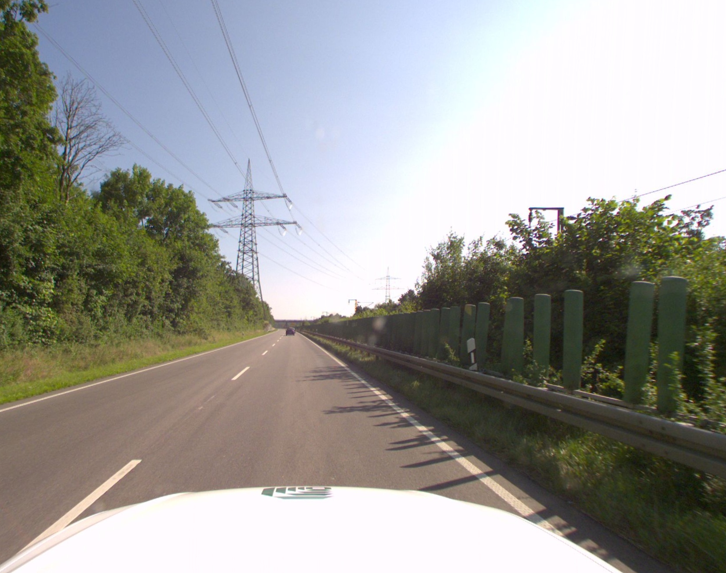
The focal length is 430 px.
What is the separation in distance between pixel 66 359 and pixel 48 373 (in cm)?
121

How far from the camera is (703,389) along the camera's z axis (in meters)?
4.05

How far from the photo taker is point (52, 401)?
8.05 meters

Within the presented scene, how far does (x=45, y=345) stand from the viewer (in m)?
15.1

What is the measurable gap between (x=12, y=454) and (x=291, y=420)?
3.89m

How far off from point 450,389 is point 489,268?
6.13 m

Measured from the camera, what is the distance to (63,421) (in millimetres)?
6237

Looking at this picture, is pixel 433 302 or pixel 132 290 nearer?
pixel 433 302

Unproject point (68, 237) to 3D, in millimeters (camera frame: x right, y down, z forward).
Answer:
(-12679, -2134, 16740)

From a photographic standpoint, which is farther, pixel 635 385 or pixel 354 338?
pixel 354 338

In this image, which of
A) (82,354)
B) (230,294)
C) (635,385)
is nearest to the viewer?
(635,385)

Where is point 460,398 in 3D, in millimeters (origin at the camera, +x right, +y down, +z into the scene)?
(1752, 2092, 8251)

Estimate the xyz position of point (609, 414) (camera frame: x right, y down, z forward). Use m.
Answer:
(2.27, 1.22, 4.40)

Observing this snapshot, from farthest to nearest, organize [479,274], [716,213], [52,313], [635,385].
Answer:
[716,213] > [52,313] > [479,274] > [635,385]

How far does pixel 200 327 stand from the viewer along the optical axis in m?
39.8

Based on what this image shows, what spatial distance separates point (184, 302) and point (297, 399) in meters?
28.7

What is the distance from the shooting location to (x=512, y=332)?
277 inches

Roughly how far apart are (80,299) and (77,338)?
1.83 meters

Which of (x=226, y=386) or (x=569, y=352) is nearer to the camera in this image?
(x=569, y=352)

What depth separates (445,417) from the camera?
23.7 feet

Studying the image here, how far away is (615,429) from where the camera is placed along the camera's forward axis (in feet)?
14.3

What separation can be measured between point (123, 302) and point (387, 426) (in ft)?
69.4

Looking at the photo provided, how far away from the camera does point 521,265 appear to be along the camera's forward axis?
37.6 ft
